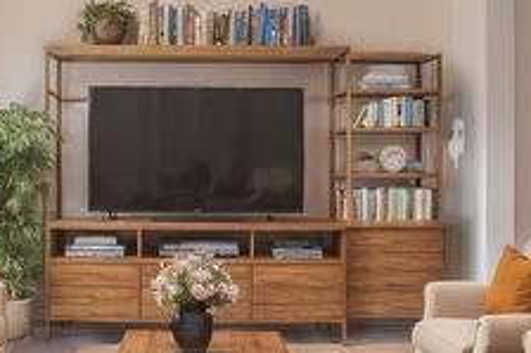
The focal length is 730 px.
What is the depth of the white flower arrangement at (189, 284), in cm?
289.6
